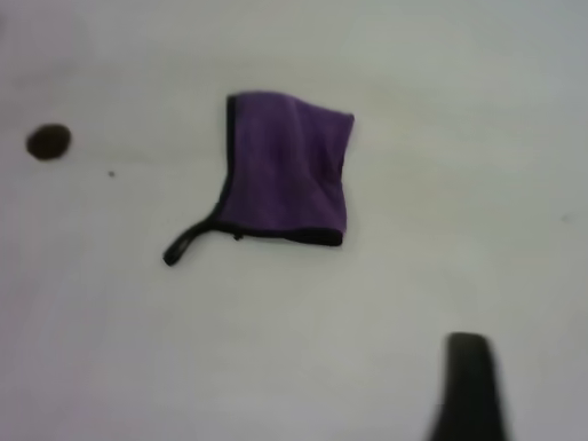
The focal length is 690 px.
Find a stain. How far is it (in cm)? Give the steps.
Pixel: (49, 142)
Opposite edges: (26, 142), (70, 142)
Size in the image = 70 - 26 = 44 px
Actual size ~ 3.5 cm
Distance from the camera = focal length * actual size / size in the image = 690 * 3.5 / 44 = 54.9 cm
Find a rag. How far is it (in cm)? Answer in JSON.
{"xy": [284, 167], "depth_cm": 57.3}
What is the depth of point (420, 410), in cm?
50.1
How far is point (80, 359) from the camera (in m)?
0.50
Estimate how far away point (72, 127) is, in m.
0.59
